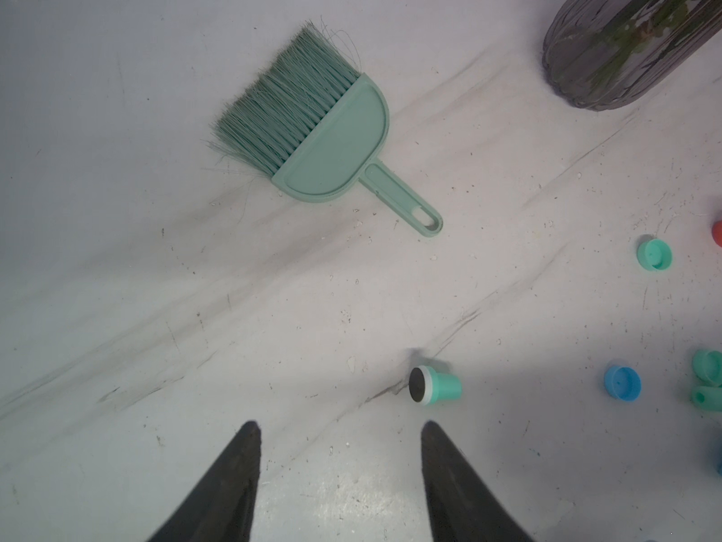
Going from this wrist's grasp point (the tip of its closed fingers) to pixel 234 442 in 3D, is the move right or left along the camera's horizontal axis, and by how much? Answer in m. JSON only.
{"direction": "left", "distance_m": 0.030}

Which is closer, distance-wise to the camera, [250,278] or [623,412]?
[250,278]

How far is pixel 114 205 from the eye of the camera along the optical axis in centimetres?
23.0

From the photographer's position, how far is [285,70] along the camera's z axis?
0.252 m

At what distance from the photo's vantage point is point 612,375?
0.265 meters

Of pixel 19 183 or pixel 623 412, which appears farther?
pixel 623 412

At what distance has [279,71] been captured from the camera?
0.823ft

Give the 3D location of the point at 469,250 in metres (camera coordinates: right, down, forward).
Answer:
(0.092, -0.017, 0.267)

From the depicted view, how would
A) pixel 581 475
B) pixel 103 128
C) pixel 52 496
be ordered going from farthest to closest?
1. pixel 581 475
2. pixel 103 128
3. pixel 52 496

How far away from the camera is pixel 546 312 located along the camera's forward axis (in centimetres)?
27.0

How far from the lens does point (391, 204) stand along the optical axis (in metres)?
0.259

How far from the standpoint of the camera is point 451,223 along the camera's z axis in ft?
0.878

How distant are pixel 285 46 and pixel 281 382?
0.884 feet

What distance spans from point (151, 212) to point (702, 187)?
1.642ft

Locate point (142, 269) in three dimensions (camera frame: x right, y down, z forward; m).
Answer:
(-0.170, -0.001, 0.228)

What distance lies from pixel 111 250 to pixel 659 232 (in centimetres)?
47.4

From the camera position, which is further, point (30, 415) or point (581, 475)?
point (581, 475)

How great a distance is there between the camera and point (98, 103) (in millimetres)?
237

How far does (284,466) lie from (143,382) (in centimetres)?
12.0

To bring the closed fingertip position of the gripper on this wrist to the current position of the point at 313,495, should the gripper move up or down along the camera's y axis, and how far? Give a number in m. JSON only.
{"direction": "down", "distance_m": 0.107}

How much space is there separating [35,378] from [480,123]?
40.6 cm

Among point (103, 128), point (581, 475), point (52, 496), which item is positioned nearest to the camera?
point (52, 496)

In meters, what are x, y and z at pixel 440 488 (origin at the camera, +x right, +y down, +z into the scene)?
(0.020, 0.053, 0.081)

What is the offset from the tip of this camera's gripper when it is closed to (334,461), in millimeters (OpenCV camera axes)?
(-16, 86, 136)

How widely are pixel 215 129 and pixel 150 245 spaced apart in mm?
103

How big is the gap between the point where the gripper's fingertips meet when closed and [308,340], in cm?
14.8

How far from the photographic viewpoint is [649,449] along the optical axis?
0.269m
